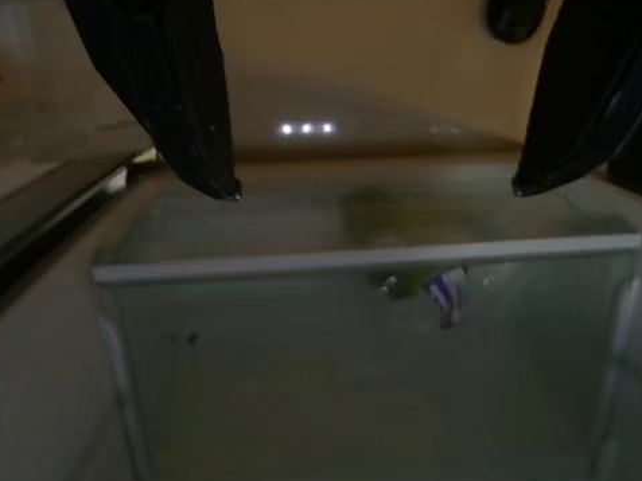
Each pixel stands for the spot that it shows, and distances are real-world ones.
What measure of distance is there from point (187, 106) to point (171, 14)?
1.4cm

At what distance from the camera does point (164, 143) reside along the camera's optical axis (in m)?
0.088

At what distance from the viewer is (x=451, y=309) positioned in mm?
521

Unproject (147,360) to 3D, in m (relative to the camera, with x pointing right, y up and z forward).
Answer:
(-0.147, -0.103, 0.453)

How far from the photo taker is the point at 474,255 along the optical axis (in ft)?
1.409

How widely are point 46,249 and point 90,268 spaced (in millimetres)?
42

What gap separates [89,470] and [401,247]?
0.276 meters

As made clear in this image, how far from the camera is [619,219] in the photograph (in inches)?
18.02

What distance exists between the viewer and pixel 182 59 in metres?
0.078

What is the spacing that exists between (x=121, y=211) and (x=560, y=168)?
45.8cm

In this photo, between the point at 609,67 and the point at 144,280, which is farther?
the point at 144,280

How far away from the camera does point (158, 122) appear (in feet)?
0.273

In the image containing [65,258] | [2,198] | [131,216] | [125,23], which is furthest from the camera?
[131,216]

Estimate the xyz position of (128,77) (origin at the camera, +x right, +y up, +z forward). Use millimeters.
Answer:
(-27, 23, 76)

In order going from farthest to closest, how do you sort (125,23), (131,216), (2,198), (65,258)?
(131,216) > (65,258) > (2,198) > (125,23)

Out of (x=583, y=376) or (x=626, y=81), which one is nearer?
(x=626, y=81)

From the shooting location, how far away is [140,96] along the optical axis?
0.079 m

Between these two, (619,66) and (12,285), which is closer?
(619,66)

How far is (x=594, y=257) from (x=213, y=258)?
1.059 ft

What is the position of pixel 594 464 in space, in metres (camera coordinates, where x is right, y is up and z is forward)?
(0.265, -0.217, 0.502)

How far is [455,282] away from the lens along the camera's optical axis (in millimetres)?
521

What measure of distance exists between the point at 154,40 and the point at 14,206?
0.233 meters

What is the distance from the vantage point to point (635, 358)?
1.465 ft
